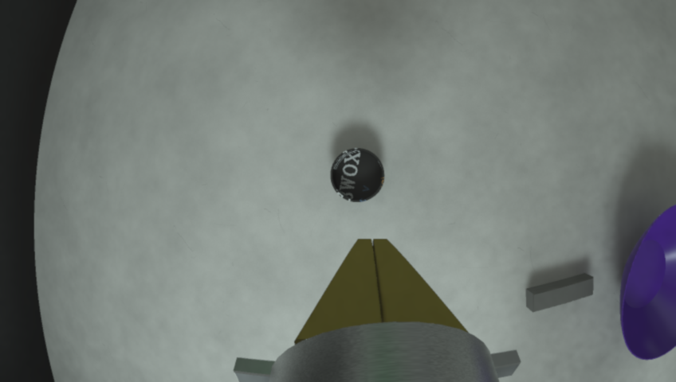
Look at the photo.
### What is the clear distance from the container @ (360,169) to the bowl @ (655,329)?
20.2 centimetres

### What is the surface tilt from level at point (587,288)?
0°

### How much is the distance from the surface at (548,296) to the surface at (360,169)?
17.8 centimetres

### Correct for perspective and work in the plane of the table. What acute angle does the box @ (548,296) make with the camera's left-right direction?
8°

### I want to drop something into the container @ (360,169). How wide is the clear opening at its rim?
3.5 centimetres

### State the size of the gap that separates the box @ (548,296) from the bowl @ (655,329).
2.5 centimetres

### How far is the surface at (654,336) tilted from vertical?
39°

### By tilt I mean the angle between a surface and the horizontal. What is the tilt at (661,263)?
0°

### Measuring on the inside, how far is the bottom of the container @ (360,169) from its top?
1.4 centimetres

